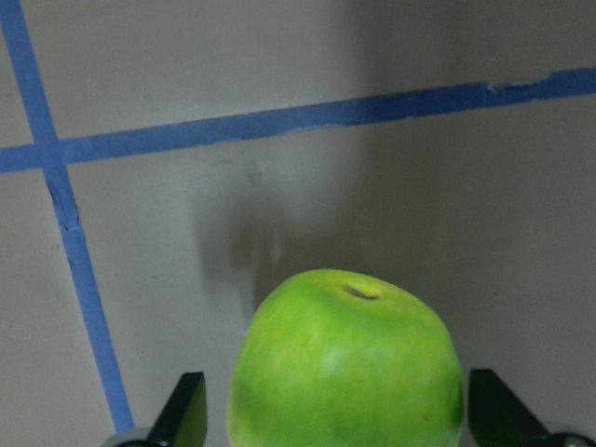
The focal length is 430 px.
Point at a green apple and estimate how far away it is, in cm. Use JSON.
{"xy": [348, 363], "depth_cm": 13.3}
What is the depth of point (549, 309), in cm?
18.8
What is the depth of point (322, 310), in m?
0.14
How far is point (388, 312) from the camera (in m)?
0.14
